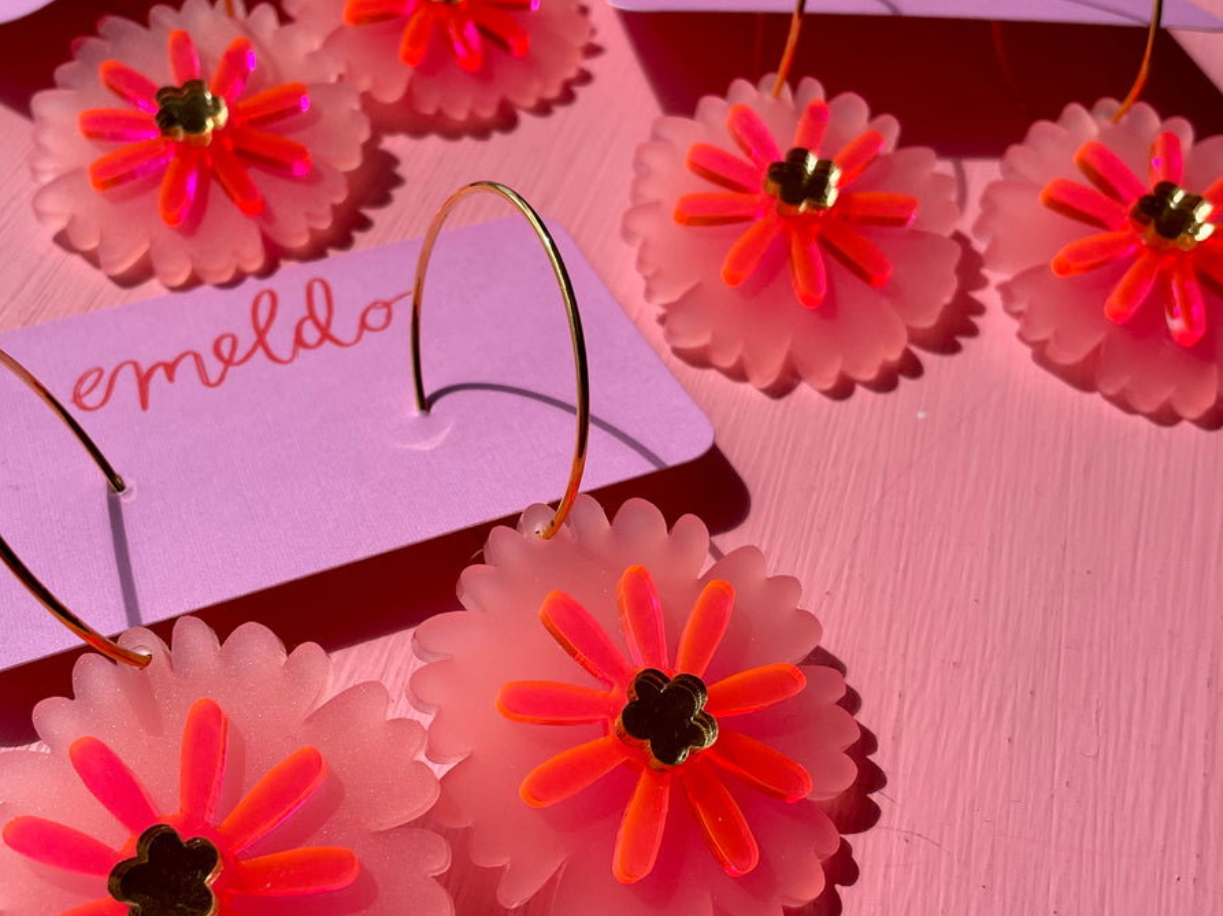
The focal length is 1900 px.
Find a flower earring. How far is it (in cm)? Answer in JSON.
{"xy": [629, 718], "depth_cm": 18.4}
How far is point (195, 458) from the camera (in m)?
0.209
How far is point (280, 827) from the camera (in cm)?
18.2
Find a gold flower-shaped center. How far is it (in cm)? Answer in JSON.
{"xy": [166, 882], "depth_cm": 17.4}
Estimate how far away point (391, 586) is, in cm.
20.8
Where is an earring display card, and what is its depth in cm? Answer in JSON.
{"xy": [256, 438], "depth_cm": 21.1}
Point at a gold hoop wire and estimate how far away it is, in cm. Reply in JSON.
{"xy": [570, 316], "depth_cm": 18.6}
